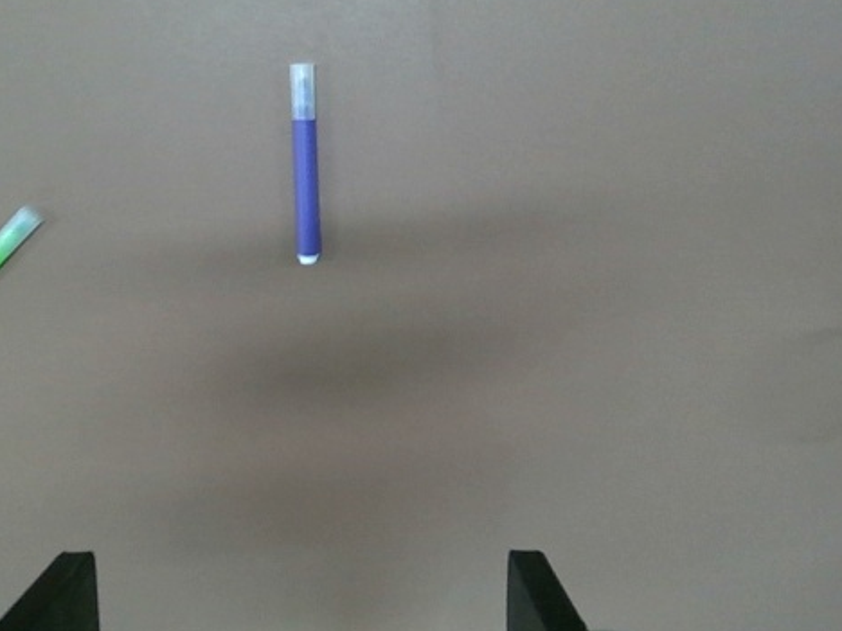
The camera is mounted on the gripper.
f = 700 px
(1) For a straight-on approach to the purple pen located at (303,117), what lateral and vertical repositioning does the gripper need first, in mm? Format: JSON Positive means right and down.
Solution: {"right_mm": -19, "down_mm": -158}
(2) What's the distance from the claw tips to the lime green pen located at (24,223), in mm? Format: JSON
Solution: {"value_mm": 400}
